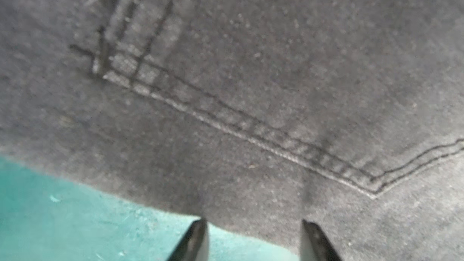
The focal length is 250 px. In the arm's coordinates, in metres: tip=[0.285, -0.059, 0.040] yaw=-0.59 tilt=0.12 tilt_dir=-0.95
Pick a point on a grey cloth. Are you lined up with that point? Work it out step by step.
Grey cloth: pixel (344, 57)
Going straight down, the gripper lands at: (253, 196)
Offset right in the image ≈ 0.033 m
Offset up in the image ≈ 0.059 m
Image right, in the arm's axes = (cos(yaw), sin(yaw)) = (cos(-0.59), sin(-0.59)) = (0.831, -0.556)
Image up, in the arm's axes = (-sin(yaw), cos(yaw)) = (0.556, 0.831)
Move = offset right * image right + offset up * image up = 0.033 * (0.831, -0.556) + 0.059 * (0.556, 0.831) = (0.060, 0.031) m
Goal = tip + move = (0.285, -0.059) + (0.060, 0.031) = (0.345, -0.028) m
Length of the move = sqrt(0.060^2 + 0.031^2) = 0.068 m
Lined up (within 0.02 m)? 0.068 >= 0.02, so no
